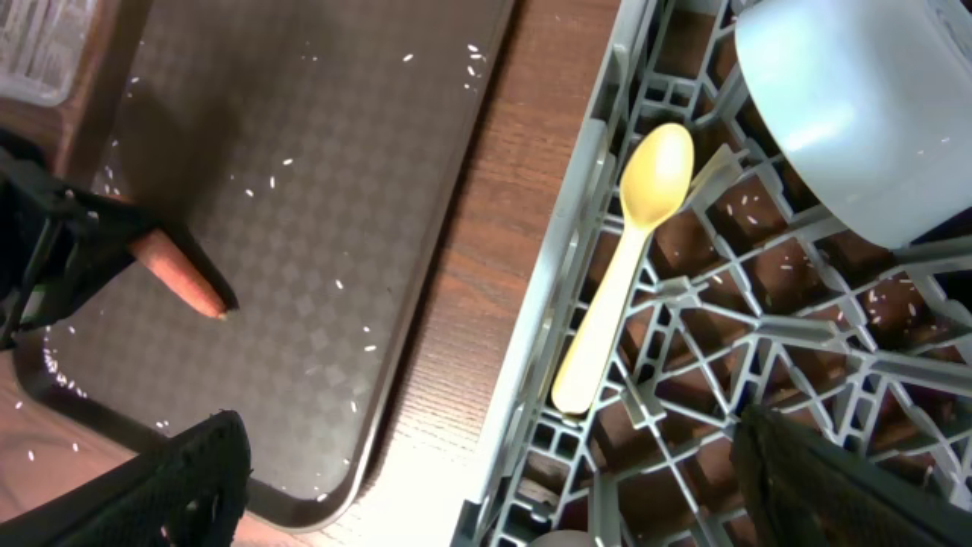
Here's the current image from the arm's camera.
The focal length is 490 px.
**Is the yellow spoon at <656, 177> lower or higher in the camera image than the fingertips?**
higher

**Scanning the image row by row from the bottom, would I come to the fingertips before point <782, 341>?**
yes

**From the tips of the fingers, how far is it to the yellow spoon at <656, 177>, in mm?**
197

